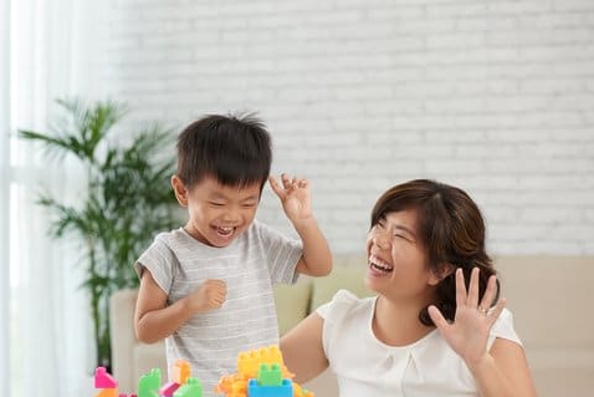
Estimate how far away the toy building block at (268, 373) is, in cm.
123.3
